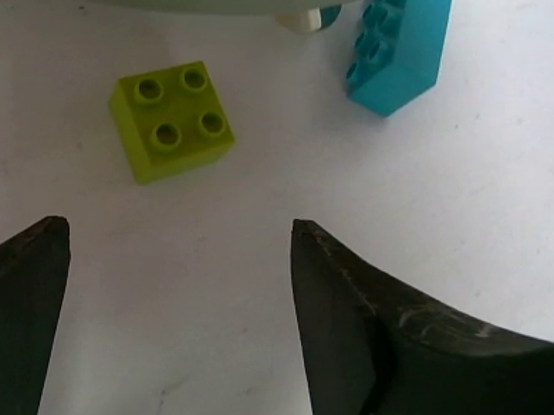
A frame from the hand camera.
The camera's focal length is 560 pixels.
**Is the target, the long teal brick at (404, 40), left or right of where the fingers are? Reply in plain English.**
Looks like right.

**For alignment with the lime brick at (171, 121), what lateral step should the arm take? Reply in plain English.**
It's 3 millimeters left.

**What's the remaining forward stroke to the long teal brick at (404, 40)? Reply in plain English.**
87 millimeters from the fingertips.

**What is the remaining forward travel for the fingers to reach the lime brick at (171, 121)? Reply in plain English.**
Close to 42 millimeters.

